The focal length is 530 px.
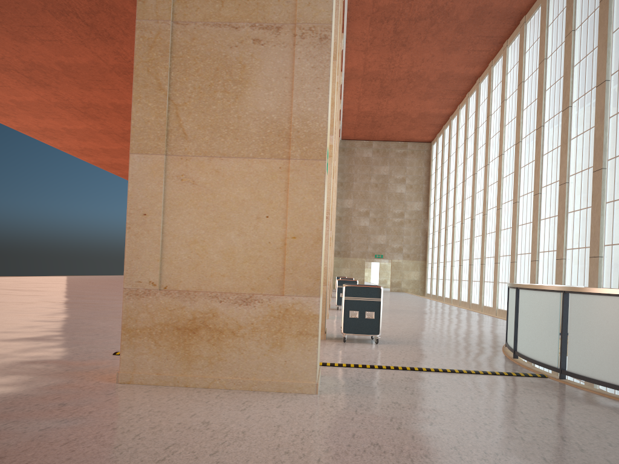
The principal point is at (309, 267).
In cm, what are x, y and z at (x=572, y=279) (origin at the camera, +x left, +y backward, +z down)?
(-1166, -2370, 55)

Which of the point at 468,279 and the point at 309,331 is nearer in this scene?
the point at 309,331

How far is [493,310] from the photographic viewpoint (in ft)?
114

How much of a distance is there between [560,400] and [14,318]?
15274 mm

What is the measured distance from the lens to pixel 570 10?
2486 cm

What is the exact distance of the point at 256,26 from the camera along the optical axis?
8169mm

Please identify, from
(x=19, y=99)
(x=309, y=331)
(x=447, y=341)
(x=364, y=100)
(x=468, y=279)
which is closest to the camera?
(x=309, y=331)

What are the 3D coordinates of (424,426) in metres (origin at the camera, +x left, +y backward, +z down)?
(-1.40, -6.55, 1.95)

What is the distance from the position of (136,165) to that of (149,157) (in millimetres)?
239

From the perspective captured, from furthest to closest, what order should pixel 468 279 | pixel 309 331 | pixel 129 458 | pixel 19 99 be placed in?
pixel 19 99
pixel 468 279
pixel 309 331
pixel 129 458

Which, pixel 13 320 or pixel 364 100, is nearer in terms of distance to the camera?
pixel 13 320

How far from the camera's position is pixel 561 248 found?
2463 centimetres

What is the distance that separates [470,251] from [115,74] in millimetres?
31993

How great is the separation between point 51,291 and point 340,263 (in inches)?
1401

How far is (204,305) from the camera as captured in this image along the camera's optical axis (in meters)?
8.13

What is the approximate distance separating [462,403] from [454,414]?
2.44ft

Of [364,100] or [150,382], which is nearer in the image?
[150,382]

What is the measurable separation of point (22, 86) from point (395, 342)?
47.3 m

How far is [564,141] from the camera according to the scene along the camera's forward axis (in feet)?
81.4

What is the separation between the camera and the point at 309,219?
26.5 feet

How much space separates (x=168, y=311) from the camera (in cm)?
815

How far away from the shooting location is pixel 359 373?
9834 millimetres

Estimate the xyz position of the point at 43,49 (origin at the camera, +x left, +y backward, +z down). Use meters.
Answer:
(19.56, -39.29, -16.01)
